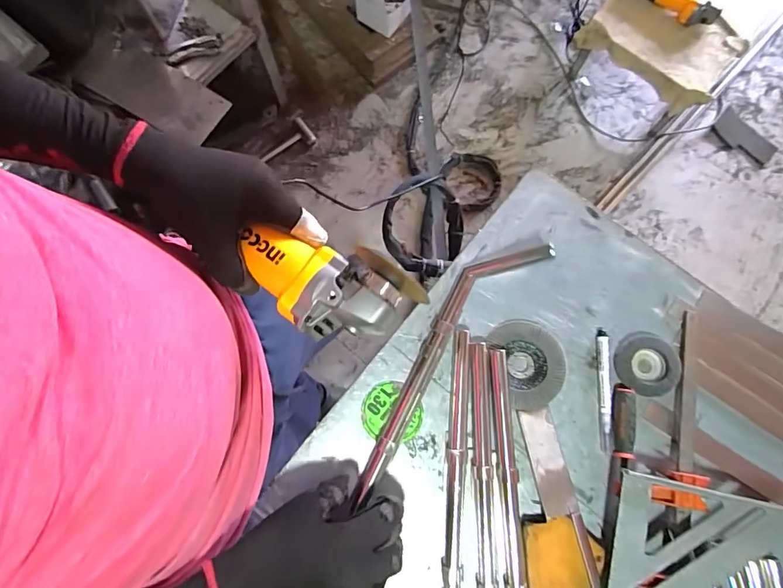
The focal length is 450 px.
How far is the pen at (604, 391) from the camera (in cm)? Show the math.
Edge pixels: (601, 328), (607, 455)
Physical span parallel to the image plane: about 14.0 cm
Span in the image = sqrt((607 - 601)^2 + (455 - 328)^2) = 127 px
Distance = focal length * physical span / span in the image = 450 * 14.0 / 127 = 49.6 cm
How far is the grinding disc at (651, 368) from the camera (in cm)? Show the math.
Edge pixels: (613, 363), (680, 363)
Physical span parallel to the image plane: about 7.5 cm
Span in the image = 680 - 613 = 67 px
Distance = focal length * physical span / span in the image = 450 * 7.5 / 67 = 50.4 cm
